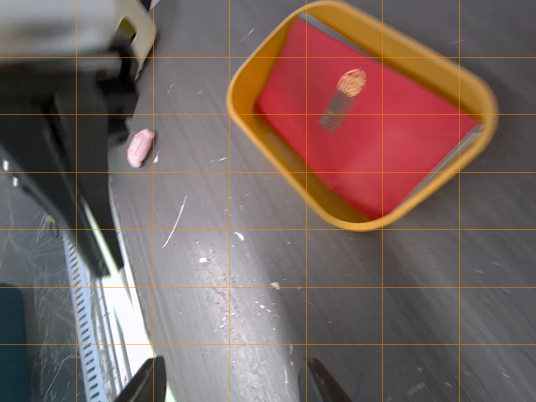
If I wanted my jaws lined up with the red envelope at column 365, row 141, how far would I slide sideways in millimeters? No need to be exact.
118 right

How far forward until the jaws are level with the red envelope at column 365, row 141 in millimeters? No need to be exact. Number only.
201

